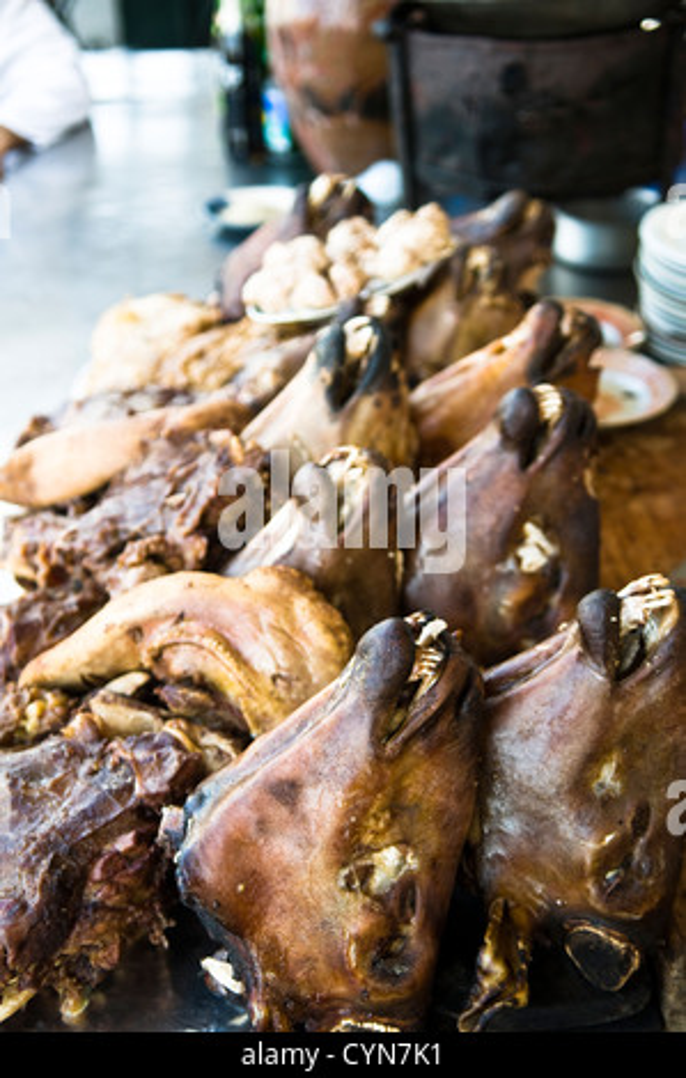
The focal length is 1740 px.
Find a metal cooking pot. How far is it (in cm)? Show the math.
Pixel: (602, 230)
Edges: (554, 253), (657, 202)
Size in the image = sqrt((657 - 554)^2 + (253 - 202)^2) = 115 px
True size: about 15.2 cm
Depth = focal length * true size / size in the image = 1740 * 15.2 / 115 = 230.0 cm
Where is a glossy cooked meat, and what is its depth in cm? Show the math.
Pixel: (343, 840)
Edges: (264, 1028), (430, 620)
Size in the image = sqrt((430 - 264)^2 + (1028 - 620)^2) = 440 px
True size: about 24.0 cm
Depth = focal length * true size / size in the image = 1740 * 24.0 / 440 = 94.9 cm
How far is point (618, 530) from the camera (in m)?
1.57
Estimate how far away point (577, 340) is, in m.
1.35
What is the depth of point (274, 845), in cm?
94.8
